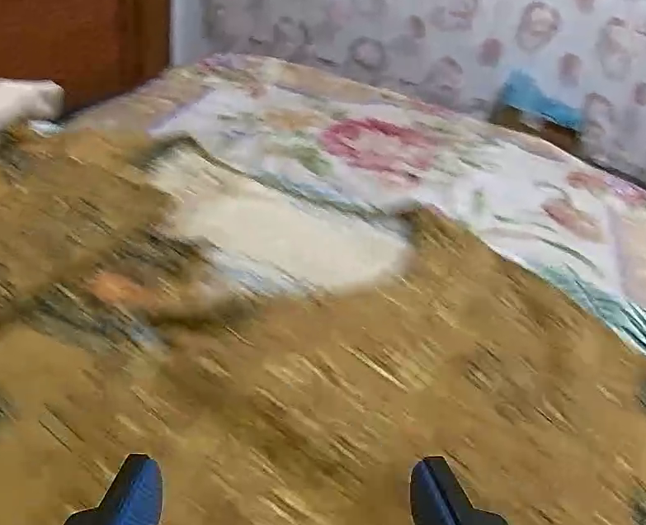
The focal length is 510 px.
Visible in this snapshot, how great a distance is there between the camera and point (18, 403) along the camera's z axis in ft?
0.582

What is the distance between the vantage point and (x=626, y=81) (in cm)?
157.7

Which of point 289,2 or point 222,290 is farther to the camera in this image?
point 289,2

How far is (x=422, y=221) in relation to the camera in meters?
0.309

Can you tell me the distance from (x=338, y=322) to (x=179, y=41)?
88.15 inches

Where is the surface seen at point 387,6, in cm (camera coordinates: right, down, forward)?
(25.7, -99.9, 179.3)

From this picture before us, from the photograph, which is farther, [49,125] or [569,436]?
[49,125]

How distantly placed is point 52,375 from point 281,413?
100mm

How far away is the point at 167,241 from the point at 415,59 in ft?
6.041

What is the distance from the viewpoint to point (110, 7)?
3.544ft

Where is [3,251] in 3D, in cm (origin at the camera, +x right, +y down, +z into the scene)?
(-18.4, -1.2, 25.5)

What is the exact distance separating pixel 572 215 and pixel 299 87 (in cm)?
75.8

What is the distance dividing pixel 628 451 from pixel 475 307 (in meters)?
0.109

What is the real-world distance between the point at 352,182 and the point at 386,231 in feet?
2.061

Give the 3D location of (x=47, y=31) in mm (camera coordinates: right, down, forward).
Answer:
(-585, -530, 921)

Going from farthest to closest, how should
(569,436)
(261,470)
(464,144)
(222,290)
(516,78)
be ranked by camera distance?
(516,78) > (464,144) > (222,290) > (569,436) > (261,470)

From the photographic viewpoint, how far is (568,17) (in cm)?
156.9

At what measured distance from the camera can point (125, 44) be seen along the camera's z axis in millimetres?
1186

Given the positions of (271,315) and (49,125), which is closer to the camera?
(271,315)

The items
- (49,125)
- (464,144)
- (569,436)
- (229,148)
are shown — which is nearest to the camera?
(569,436)

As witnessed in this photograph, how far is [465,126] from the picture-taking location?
4.126 ft

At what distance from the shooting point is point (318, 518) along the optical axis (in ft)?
0.526

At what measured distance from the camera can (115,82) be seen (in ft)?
3.955
